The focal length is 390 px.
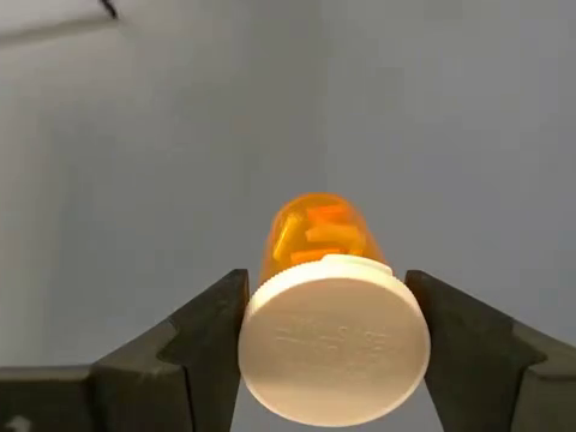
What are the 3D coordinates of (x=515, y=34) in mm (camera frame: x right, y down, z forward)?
(164, -131, 277)

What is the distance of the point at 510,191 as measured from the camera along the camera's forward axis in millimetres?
247

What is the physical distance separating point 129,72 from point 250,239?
0.20 metres

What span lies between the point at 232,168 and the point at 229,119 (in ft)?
0.14

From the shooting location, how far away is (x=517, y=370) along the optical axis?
6.0 centimetres

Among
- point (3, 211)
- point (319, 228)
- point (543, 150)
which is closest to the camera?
point (319, 228)

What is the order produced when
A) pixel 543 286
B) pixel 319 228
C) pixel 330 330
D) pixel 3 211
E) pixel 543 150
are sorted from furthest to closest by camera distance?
1. pixel 3 211
2. pixel 543 150
3. pixel 543 286
4. pixel 319 228
5. pixel 330 330

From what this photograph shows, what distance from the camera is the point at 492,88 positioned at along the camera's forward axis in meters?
0.27

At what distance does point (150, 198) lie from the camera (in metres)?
0.31

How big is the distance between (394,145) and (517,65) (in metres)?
0.10

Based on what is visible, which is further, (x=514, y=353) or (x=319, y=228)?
(x=319, y=228)

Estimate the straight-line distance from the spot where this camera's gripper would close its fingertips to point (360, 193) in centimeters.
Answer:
16.9

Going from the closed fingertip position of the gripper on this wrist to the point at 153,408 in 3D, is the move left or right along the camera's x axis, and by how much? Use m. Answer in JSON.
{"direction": "left", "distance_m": 0.028}

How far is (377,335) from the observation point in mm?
86

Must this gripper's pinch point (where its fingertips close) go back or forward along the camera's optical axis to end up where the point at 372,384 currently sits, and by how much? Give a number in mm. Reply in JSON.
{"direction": "back", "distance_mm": 20}

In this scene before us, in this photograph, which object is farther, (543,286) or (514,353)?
(543,286)

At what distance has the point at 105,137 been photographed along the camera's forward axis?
0.33 m

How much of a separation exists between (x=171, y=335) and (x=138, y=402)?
0.075 ft

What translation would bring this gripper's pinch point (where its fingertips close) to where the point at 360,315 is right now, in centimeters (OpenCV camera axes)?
(0.5, 0.2, -2.4)

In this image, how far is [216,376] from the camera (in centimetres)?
7.4

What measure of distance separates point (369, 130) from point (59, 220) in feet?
0.85

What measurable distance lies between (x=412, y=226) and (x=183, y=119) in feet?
0.66

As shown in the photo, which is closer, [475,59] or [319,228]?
[319,228]

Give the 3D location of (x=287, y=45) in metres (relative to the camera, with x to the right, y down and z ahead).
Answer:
(0.000, -0.140, 0.318)

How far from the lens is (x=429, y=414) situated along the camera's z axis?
0.22 m

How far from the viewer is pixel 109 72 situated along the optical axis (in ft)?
1.16

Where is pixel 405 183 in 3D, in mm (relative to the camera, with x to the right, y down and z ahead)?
(80, -22, 264)
